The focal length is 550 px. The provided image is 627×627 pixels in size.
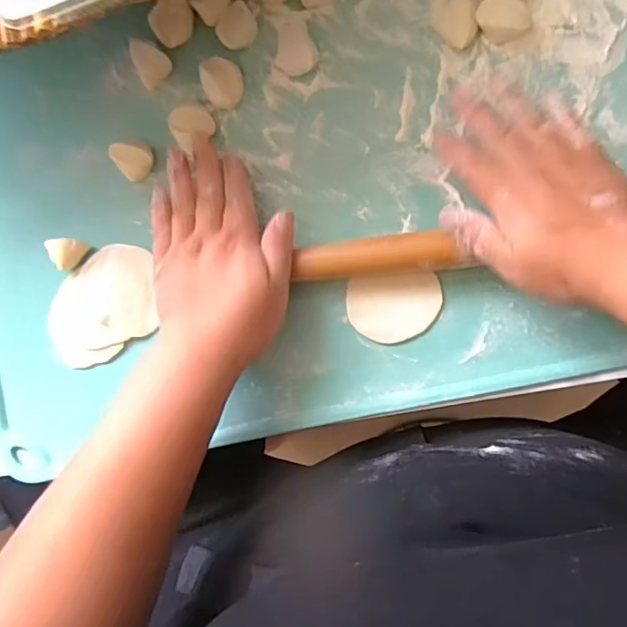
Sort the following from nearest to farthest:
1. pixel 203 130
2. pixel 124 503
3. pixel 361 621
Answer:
pixel 361 621 < pixel 124 503 < pixel 203 130

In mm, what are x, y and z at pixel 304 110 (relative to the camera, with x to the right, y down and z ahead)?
(-5, -142, 393)

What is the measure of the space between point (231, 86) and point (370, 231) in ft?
0.45

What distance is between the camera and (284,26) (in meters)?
0.40

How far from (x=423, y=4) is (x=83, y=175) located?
0.27 metres

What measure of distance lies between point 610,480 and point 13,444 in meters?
0.41

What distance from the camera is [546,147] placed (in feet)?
1.06

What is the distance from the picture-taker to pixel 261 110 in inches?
15.66

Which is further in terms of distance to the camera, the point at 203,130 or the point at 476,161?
the point at 203,130

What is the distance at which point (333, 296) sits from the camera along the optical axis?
1.252 feet

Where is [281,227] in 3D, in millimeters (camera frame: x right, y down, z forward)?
(-20, -54, 352)

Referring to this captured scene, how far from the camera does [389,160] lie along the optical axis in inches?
14.98

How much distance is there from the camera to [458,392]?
1.170 feet

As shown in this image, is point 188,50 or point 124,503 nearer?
point 124,503

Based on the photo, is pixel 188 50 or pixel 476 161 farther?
pixel 188 50

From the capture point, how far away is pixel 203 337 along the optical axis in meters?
0.32

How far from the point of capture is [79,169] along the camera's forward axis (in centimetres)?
42.3

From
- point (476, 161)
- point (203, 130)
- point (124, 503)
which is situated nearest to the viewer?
point (124, 503)

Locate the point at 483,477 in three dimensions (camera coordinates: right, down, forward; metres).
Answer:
(0.098, 0.095, 0.307)

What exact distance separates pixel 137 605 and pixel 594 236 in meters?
0.31

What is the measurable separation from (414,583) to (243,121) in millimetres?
323

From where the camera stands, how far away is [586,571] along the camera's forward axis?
0.583 feet

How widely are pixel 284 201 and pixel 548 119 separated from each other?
17.8 centimetres
